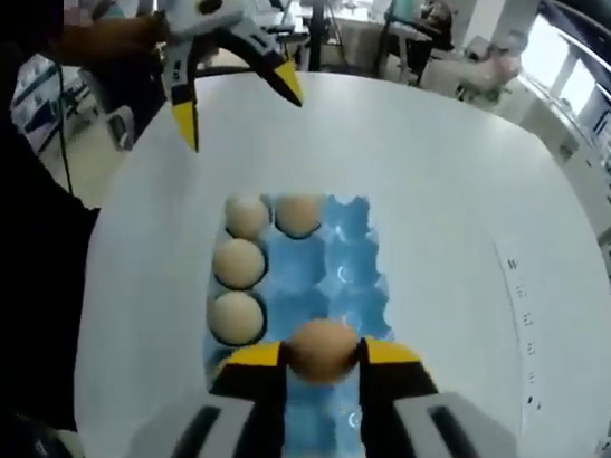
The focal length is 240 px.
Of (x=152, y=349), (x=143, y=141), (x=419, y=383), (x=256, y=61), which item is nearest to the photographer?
(x=419, y=383)

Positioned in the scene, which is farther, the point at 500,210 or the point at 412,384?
the point at 500,210

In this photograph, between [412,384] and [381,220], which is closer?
[412,384]

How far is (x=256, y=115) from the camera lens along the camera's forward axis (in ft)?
1.152

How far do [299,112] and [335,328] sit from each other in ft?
1.153

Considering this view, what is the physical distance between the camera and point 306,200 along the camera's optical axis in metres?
0.204

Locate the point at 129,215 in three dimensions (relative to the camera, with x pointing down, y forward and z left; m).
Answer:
(-0.018, 0.243, 0.231)

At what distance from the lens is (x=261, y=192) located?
26.6 centimetres

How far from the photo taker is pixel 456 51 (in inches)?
64.91

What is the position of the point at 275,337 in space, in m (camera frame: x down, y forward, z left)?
(0.078, 0.156, 0.023)

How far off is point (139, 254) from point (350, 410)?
25.7 cm

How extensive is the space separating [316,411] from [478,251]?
259mm

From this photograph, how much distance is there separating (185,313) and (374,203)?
0.769 feet

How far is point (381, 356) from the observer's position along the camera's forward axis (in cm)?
8.2

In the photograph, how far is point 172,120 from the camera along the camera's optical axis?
351mm

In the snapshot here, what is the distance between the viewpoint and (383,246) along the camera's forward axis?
0.237m

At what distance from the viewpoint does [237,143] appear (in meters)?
0.312

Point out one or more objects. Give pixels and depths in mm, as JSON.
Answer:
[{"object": "white oval counter", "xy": [444, 179], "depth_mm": 299}, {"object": "smooth brown egg", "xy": [323, 349], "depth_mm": 99}, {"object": "moulded blue plastic egg tray", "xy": [349, 248], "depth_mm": 210}]
